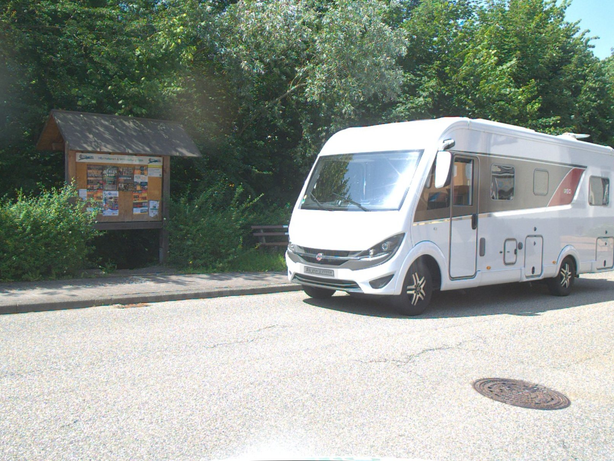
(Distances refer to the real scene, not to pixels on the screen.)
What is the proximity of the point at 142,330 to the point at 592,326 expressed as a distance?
590 centimetres

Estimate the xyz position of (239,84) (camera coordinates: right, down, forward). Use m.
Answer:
(-1.80, -3.69, 16.45)

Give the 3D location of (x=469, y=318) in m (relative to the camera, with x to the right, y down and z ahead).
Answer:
(2.17, 1.12, 8.30)

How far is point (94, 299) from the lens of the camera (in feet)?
27.0

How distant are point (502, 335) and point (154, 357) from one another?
13.7 ft

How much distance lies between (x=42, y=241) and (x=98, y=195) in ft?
6.92

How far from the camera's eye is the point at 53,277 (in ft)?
30.9

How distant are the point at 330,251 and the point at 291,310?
1237 mm

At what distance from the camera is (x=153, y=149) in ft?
36.2

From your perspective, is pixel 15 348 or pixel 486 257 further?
pixel 486 257

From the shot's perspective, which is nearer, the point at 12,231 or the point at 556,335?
the point at 556,335

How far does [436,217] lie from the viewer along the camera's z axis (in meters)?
8.55

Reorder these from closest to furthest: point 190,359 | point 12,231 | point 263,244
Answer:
point 190,359 < point 12,231 < point 263,244

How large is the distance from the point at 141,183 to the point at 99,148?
147 centimetres

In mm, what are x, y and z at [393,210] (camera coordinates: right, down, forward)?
(1217, -272, 8787)

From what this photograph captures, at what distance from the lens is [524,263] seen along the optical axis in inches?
401

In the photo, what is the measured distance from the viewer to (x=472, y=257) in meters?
9.19

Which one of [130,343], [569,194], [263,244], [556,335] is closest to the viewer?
[130,343]

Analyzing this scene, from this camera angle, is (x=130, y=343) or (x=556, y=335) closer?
(x=130, y=343)

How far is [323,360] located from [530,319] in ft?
13.0

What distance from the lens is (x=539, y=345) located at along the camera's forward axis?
23.2 feet

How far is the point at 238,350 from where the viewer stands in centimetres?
600

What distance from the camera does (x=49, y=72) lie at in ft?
42.6
